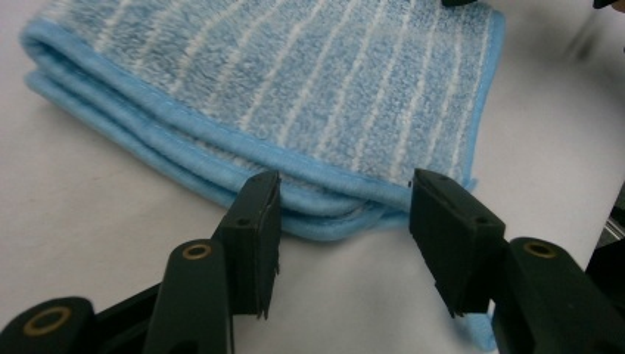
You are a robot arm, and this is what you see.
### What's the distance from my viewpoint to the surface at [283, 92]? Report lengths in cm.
Approximately 13.6 cm.

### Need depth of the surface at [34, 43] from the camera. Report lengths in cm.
10.1 cm, roughly.

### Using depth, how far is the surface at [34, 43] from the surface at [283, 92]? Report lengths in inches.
They're about 3.3 in apart.

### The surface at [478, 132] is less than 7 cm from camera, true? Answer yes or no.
no

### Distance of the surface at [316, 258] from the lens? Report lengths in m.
Looks like 0.119 m.

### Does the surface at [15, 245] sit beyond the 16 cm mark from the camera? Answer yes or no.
no

